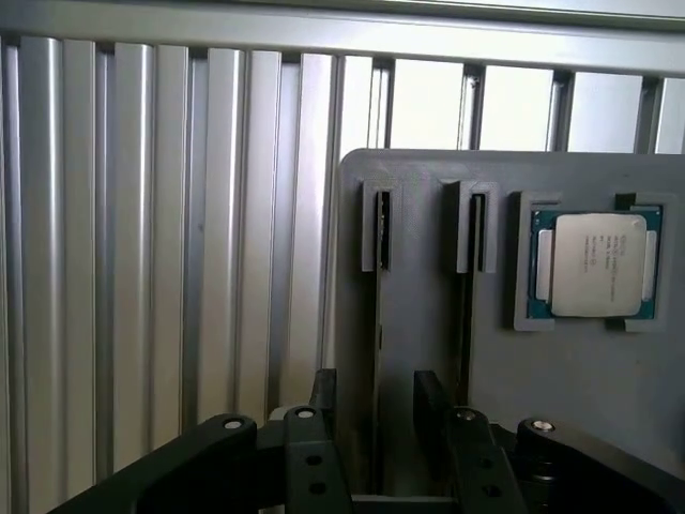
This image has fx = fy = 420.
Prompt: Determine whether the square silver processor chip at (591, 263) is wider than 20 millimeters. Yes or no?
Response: yes

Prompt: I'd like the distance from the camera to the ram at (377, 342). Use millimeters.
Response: 180

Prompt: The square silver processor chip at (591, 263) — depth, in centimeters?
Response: 16.8

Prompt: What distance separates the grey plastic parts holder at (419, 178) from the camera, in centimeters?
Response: 17.8

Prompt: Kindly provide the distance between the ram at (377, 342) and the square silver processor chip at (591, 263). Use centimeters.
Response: 9.2

